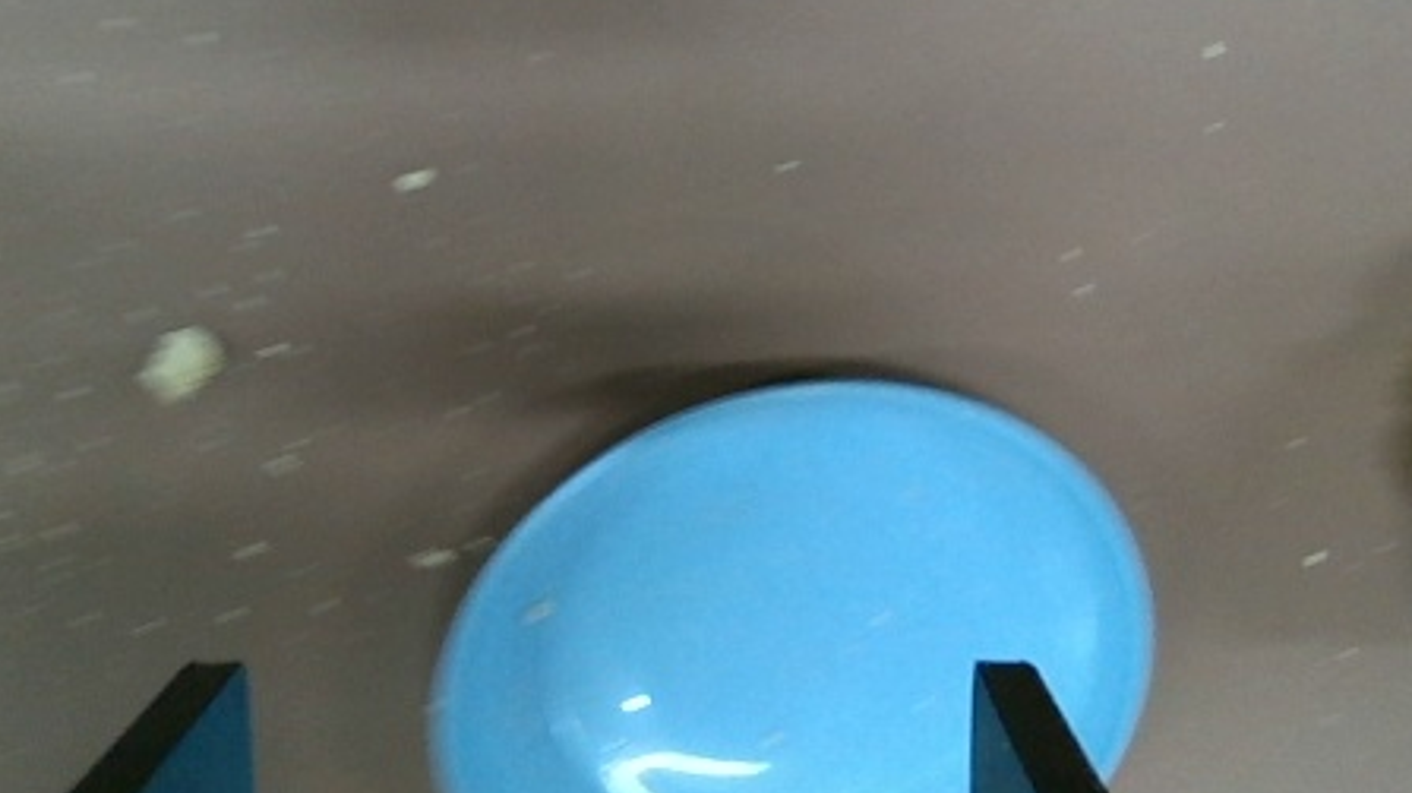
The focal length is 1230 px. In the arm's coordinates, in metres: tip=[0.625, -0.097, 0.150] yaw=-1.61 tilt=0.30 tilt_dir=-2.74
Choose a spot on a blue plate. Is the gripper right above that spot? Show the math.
Blue plate: pixel (699, 718)
Going straight down, the gripper lands at: (569, 254)
Error right in the image ≈ 0.030 m
Error up in the image ≈ -0.145 m
Image right, in the arm's axes = (cos(yaw), sin(yaw)) = (cos(-1.61), sin(-1.61)) = (-0.039, -0.999)
Image up, in the arm's axes = (-sin(yaw), cos(yaw)) = (0.999, -0.039)
Move = error right × image right + error up × image up = 0.030 × (-0.039, -0.999) + (-0.145) × (0.999, -0.039) = (-0.146, -0.024) m
Goal = tip + move = (0.625, -0.097) + (-0.146, -0.024) = (0.479, -0.121) m
Distance to move = √((-0.146)² + (-0.024)²) = 0.148 m
Lined up (within 0.02 m)? 0.148 ≥ 0.02, so no
